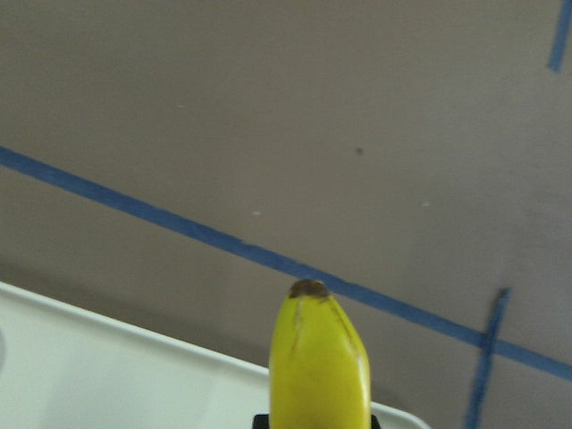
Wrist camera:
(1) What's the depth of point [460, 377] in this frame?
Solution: ~284mm
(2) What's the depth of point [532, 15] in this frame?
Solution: ~331mm
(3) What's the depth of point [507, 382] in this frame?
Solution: ~291mm
